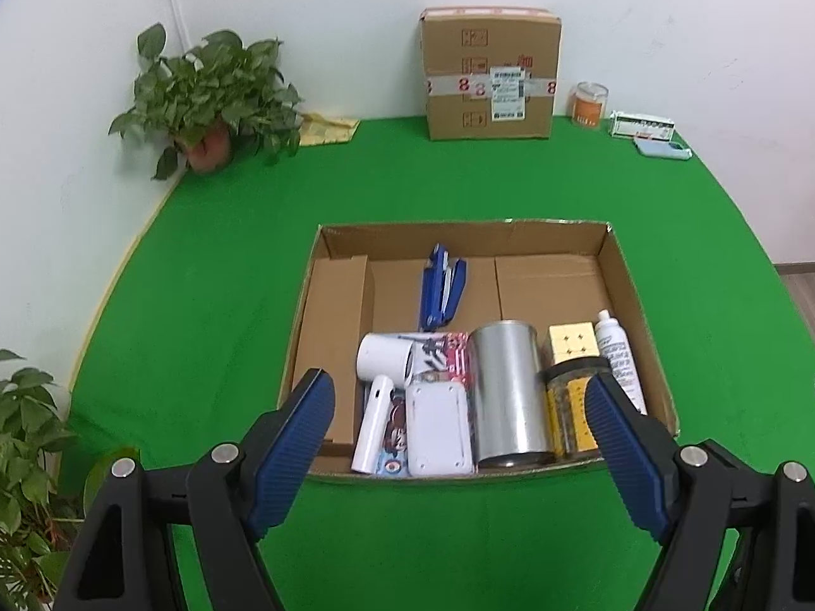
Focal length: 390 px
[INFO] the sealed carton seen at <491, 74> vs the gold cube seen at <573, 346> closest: gold cube
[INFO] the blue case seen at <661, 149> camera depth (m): 0.819
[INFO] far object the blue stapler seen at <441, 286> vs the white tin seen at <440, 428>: blue stapler
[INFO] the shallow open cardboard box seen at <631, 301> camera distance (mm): 470
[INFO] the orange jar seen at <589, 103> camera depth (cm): 83.3
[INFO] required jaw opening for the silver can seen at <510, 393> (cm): 8.0
